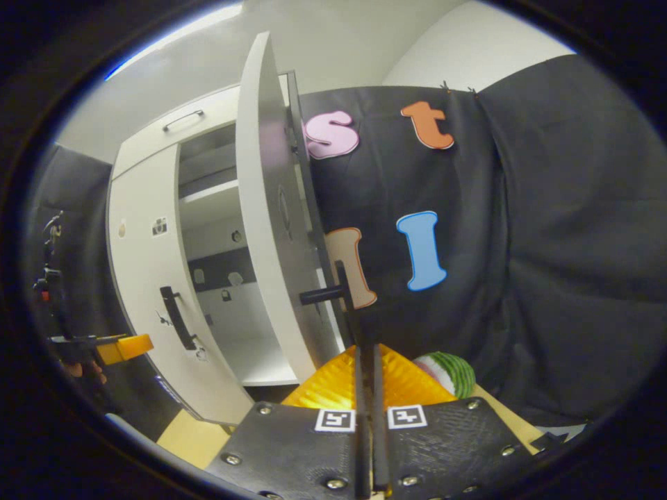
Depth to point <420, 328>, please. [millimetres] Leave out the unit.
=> 664
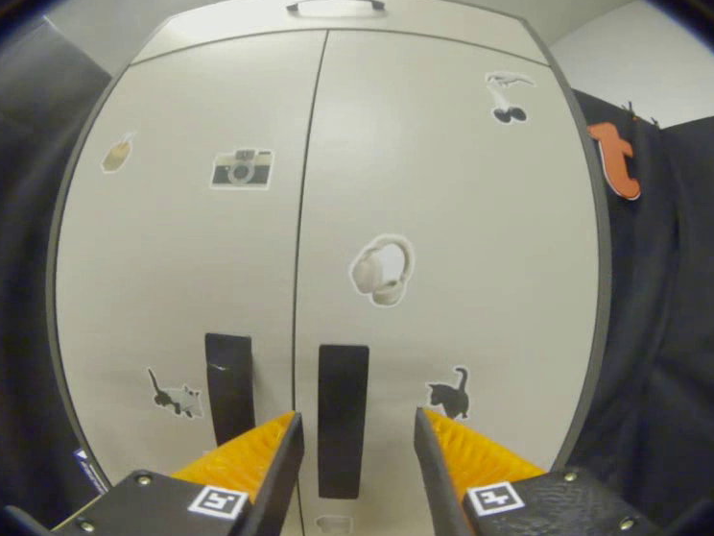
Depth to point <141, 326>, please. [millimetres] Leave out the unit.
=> 169
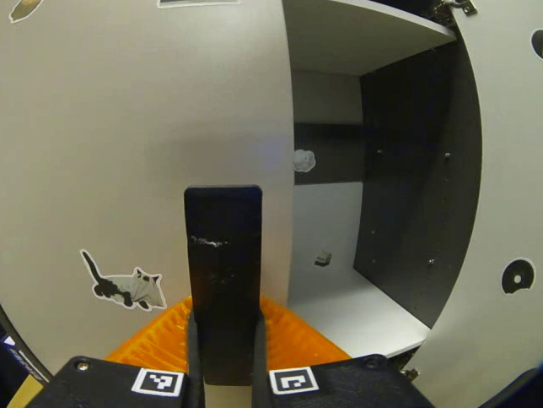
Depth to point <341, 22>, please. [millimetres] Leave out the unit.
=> 227
